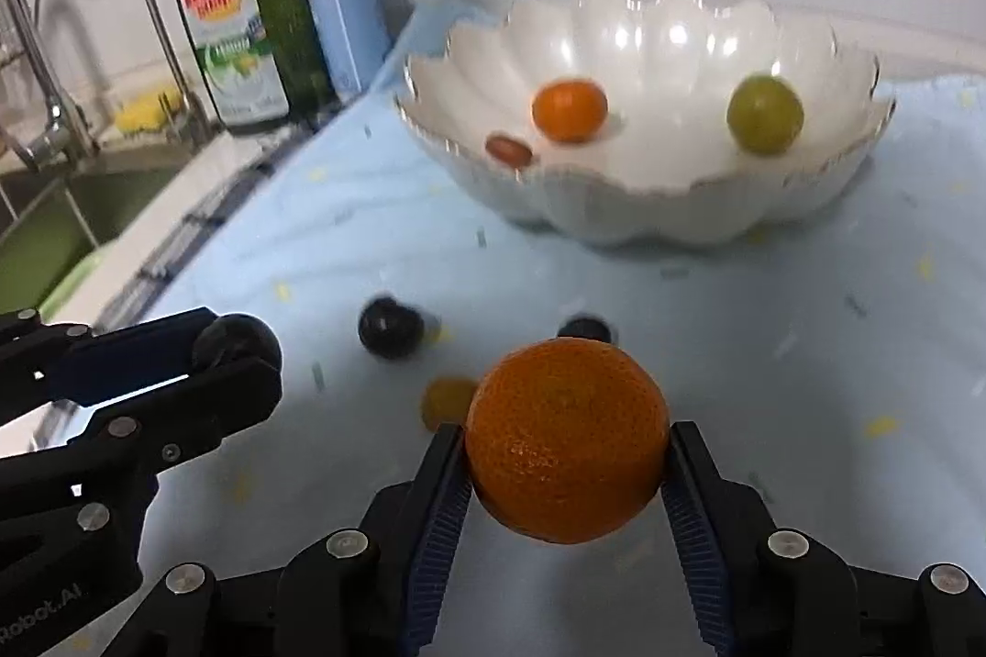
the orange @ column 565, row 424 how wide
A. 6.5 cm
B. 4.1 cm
B
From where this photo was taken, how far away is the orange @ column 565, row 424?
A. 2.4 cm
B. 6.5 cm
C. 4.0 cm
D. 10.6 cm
D
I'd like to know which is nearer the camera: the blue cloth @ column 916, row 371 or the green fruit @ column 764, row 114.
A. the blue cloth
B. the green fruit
A
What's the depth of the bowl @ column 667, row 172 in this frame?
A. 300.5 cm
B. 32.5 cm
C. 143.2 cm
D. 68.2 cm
B
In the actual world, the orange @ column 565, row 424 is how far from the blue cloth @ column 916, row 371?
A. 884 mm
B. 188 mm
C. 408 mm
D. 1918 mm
B
